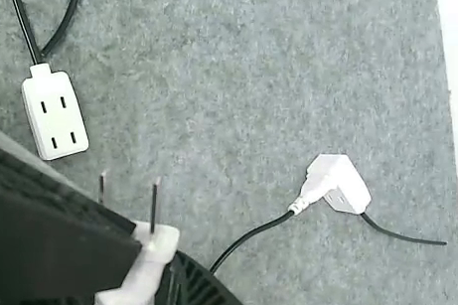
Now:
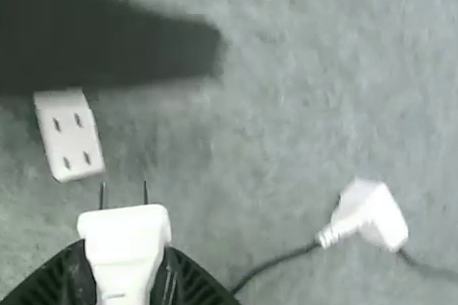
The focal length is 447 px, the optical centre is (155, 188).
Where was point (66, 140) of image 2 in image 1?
[52, 121]
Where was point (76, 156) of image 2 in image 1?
[62, 136]
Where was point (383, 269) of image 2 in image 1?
[352, 236]
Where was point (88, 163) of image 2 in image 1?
[74, 141]
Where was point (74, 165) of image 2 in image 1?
[61, 144]
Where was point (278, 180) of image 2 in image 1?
[250, 156]
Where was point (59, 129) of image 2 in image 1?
[46, 111]
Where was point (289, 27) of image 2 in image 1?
[249, 15]
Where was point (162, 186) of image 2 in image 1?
[144, 165]
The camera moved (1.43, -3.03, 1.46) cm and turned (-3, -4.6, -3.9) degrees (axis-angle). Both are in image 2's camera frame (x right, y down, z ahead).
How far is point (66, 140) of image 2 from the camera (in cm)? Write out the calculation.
Match in image 1: (52, 121)
Lens distortion: small
Without the rotation = (52, 121) rotated by (3, 4.6, 3.9) degrees = (94, 92)
Parallax in y = 92 - 140 = -48 px
Pixels from centre = 92 - 188 = -96 px
Depth = (focal length * move down - pixels from centre * move ahead) / parallax = (447 * (-3.03) - (-96) * 1.46) / (-48) = (-1354.41 - (-140.16)) / (-48) = -1214.25 / (-48) = 25.3 cm
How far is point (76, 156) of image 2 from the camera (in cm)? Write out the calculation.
Match in image 1: (62, 136)
Lens distortion: small
Without the rotation = (62, 136) rotated by (3, 4.6, 3.9) degrees = (103, 108)
Parallax in y = 108 - 156 = -48 px
Pixels from centre = 108 - 188 = -80 px
Depth = (focal length * move down - pixels from centre * move ahead) / parallax = (447 * (-3.03) - (-80) * 1.46) / (-48) = (-1354.41 - (-116.8)) / (-48) = -1237.61 / (-48) = 25.8 cm
